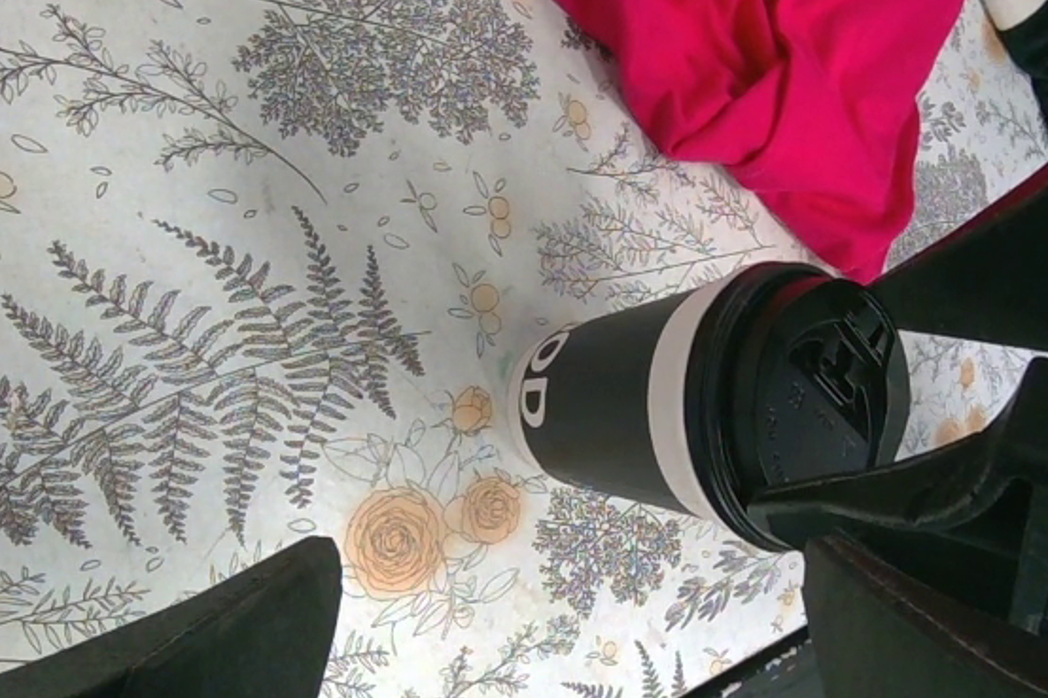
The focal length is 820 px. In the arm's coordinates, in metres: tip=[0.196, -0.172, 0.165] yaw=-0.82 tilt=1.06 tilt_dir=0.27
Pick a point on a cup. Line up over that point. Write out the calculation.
Cup: at (719, 394)
Going straight down, the gripper lands at: (280, 500)
Offset right in the picture ≈ 0.080 m
Offset up in the picture ≈ 0.032 m
Picture right, in the arm's axes = (cos(yaw), sin(yaw)) = (cos(-0.82), sin(-0.82)) = (0.682, -0.731)
Picture up, in the arm's axes = (-sin(yaw), cos(yaw)) = (0.731, 0.682)
Move = offset right * picture right + offset up * picture up = 0.080 * (0.682, -0.731) + 0.032 * (0.731, 0.682) = (0.078, -0.037) m
New position = tip + move = (0.196, -0.172) + (0.078, -0.037) = (0.274, -0.209) m
Length of the move = sqrt(0.078^2 + (-0.037)^2) = 0.086 m
Lined up already (within 0.02 m)? 0.086 >= 0.02, so no
